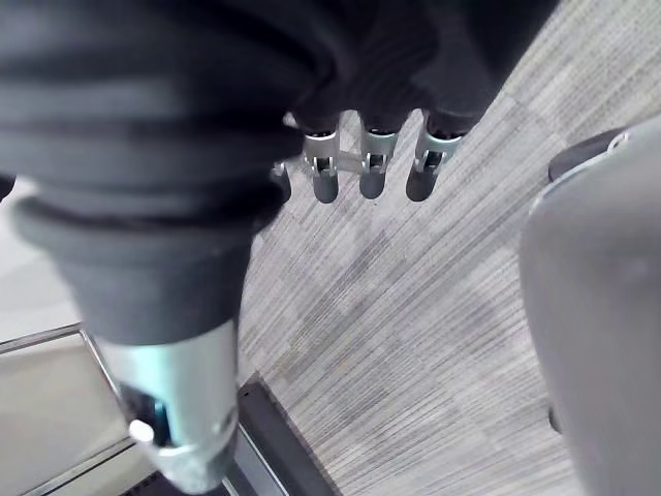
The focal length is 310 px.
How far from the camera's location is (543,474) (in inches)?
22.10

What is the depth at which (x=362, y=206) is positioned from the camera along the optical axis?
2.229 feet

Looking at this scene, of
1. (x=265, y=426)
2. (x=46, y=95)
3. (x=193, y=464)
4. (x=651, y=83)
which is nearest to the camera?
(x=46, y=95)

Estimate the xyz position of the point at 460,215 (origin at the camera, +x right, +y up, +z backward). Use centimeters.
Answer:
(25.6, 8.3, -58.0)

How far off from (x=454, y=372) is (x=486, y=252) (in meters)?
0.25

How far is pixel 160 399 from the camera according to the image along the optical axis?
68 millimetres

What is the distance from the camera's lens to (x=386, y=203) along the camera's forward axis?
64.9cm

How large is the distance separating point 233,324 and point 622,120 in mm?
611

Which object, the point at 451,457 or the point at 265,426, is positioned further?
the point at 265,426

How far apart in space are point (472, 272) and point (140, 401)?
614 mm

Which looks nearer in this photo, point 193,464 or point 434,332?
point 193,464

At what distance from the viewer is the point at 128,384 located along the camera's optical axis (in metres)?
0.07

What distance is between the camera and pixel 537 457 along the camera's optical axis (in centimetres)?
56.3

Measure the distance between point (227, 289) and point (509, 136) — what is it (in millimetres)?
586

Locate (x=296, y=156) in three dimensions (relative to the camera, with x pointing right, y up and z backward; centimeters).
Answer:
(-0.5, 2.1, -6.4)

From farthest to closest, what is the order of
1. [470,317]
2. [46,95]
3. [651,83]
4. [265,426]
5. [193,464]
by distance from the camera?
[265,426] > [470,317] > [651,83] > [193,464] > [46,95]

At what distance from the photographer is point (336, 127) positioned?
12.7 cm

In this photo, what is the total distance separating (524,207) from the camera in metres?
0.51

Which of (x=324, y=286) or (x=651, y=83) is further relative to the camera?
(x=324, y=286)

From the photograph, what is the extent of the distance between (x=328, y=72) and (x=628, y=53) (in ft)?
1.98

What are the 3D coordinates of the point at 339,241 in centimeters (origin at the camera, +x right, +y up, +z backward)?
(3.9, 4.4, -72.6)

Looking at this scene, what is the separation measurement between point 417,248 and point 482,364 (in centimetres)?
24.9

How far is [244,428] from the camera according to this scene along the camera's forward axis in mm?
837
